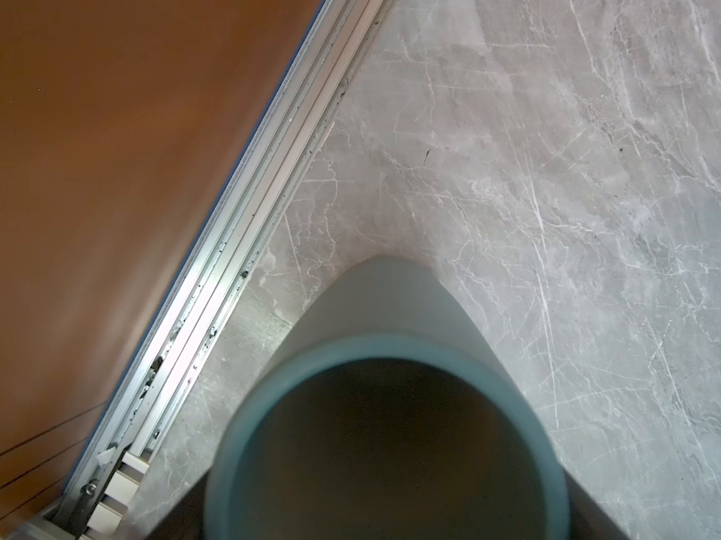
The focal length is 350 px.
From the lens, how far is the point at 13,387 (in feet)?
0.75

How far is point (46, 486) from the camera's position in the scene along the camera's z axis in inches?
12.57

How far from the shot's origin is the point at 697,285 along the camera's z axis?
267mm

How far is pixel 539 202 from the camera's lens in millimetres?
273

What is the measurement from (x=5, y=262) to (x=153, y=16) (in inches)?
5.26

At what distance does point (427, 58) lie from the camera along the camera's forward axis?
0.28 metres

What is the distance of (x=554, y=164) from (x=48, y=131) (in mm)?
314

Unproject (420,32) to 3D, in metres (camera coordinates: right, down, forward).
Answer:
(0.049, -0.178, 0.277)

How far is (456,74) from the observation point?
275 millimetres

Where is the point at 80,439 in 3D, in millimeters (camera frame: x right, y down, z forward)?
(-242, 138, 327)

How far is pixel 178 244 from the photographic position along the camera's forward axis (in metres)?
0.31

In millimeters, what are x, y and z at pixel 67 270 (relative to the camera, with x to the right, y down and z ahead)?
(-170, 0, 219)

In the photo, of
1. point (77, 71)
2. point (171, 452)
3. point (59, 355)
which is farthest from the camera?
point (171, 452)

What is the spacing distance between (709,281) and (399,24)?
1.041ft

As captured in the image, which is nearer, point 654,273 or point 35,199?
point 35,199

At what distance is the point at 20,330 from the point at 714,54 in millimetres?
517

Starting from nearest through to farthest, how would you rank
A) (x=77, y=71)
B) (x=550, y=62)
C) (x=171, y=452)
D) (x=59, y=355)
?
(x=77, y=71) < (x=59, y=355) < (x=550, y=62) < (x=171, y=452)

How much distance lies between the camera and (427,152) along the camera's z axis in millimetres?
278

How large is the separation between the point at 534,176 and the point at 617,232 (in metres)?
0.08

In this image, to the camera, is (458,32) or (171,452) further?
(171,452)

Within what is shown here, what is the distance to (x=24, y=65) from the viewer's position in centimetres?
14.6

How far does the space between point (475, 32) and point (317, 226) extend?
19.3 cm

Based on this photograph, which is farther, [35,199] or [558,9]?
[558,9]
